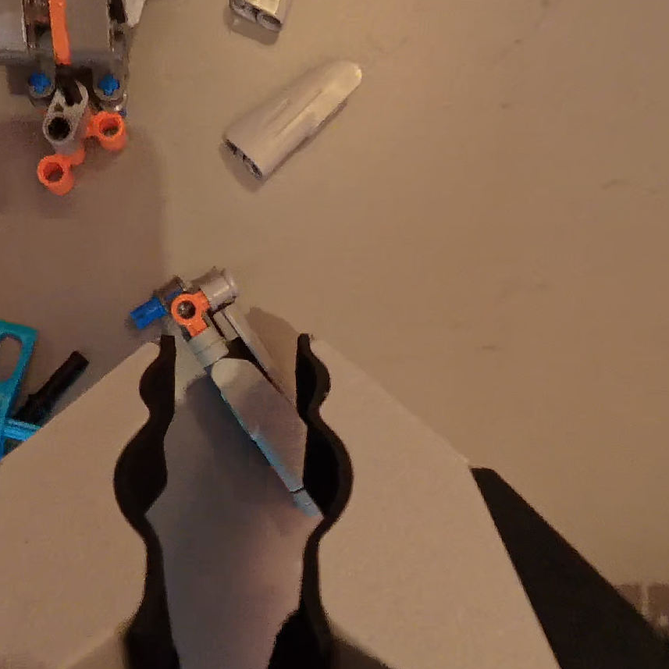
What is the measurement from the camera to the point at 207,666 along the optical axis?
0.531 feet

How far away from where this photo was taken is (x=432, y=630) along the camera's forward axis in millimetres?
70

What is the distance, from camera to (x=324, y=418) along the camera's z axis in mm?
105

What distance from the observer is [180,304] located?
157 mm

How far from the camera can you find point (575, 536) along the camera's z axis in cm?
19.8

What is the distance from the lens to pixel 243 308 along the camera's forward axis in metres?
0.17

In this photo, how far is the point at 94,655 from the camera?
60mm
